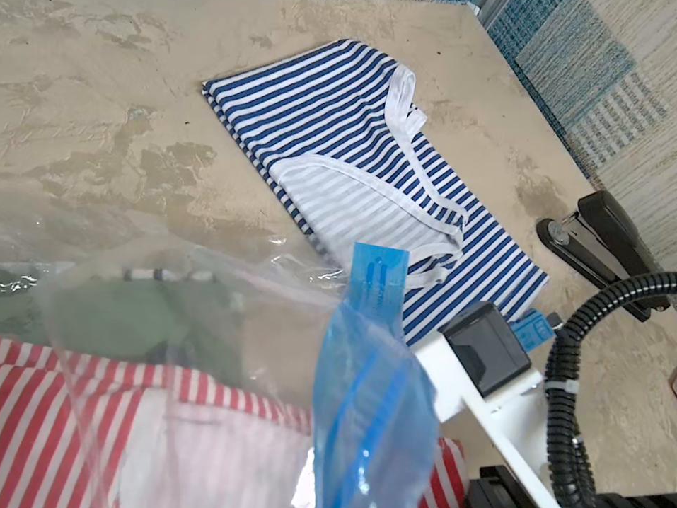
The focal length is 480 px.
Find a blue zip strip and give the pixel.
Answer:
(361, 470)

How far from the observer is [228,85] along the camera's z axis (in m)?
0.409

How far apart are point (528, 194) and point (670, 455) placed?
10.80 inches

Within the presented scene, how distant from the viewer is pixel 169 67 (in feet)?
1.330

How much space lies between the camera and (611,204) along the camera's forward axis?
1.553ft

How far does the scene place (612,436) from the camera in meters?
0.412

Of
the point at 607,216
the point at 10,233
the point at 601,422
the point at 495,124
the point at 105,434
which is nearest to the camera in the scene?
the point at 105,434

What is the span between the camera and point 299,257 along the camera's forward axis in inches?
14.29

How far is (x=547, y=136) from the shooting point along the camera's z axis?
61.7cm

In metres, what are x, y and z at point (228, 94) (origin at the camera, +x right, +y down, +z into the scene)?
(-0.093, -0.122, 0.405)

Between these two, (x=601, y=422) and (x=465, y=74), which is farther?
(x=465, y=74)

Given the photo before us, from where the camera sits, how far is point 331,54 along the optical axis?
48.3cm

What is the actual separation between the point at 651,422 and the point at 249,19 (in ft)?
1.733

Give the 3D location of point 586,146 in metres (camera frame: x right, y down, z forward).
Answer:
(0.328, -0.130, 0.652)

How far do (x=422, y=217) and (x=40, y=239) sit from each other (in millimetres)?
293

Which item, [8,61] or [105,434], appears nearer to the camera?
[105,434]

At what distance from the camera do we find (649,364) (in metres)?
0.483

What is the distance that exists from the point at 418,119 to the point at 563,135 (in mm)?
294
